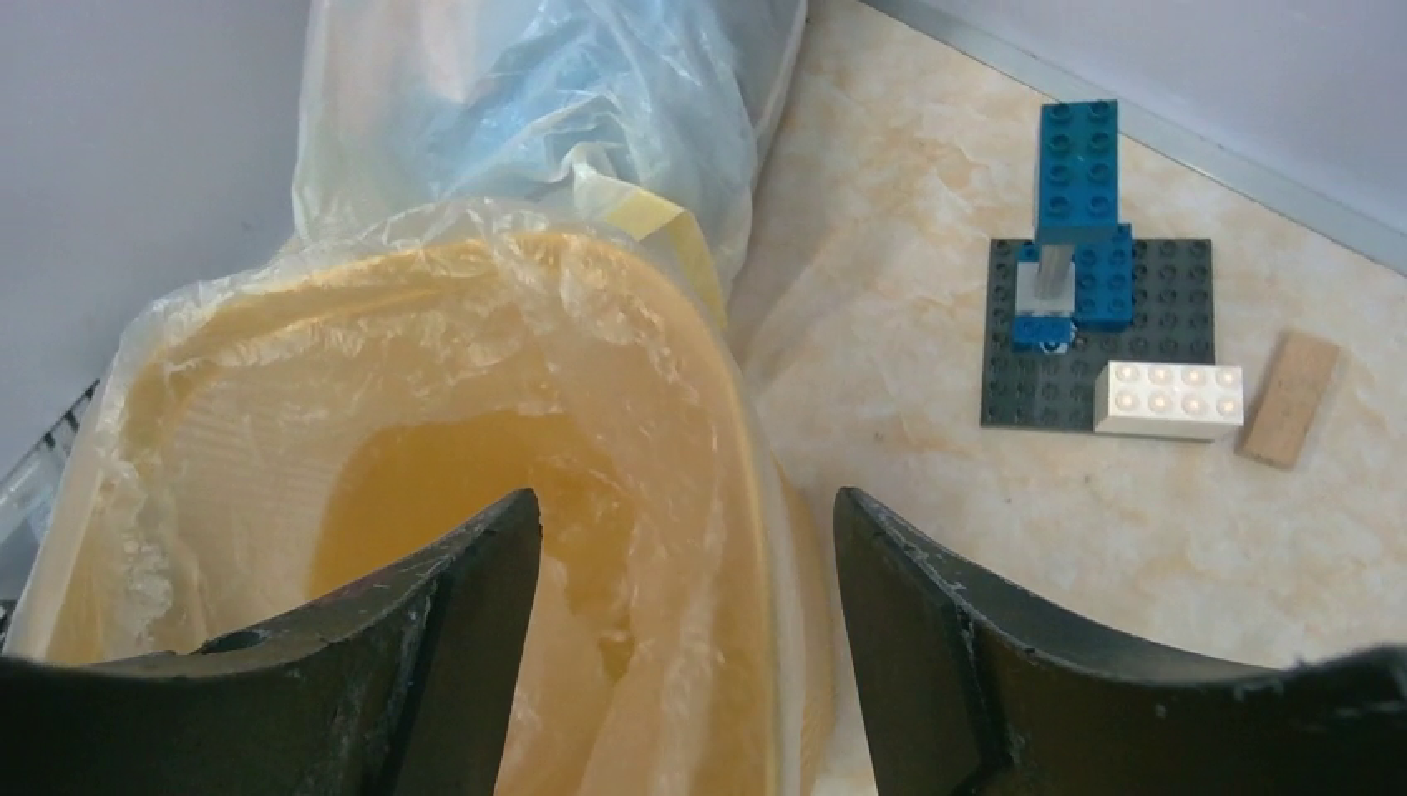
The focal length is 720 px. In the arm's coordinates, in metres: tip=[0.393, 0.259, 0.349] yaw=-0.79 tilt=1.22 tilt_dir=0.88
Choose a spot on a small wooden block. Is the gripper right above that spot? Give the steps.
Small wooden block: pixel (1301, 368)
Going straight down, the gripper lands at: (722, 527)
Error right in the image: about 0.270 m
Error up in the image: about 0.121 m
Image right, in the arm's axes = (cos(yaw), sin(yaw)) = (cos(-0.79), sin(-0.79)) = (0.704, -0.710)
Image up, in the arm's axes = (-sin(yaw), cos(yaw)) = (0.710, 0.704)
Move = error right * image right + error up * image up = 0.270 * (0.704, -0.710) + 0.121 * (0.710, 0.704) = (0.276, -0.107) m
New position = tip + move = (0.393, 0.259) + (0.276, -0.107) = (0.669, 0.152) m
Length of the move = sqrt(0.276^2 + (-0.107)^2) = 0.296 m
Lined up (within 0.02 m)? 0.296 >= 0.02, so no
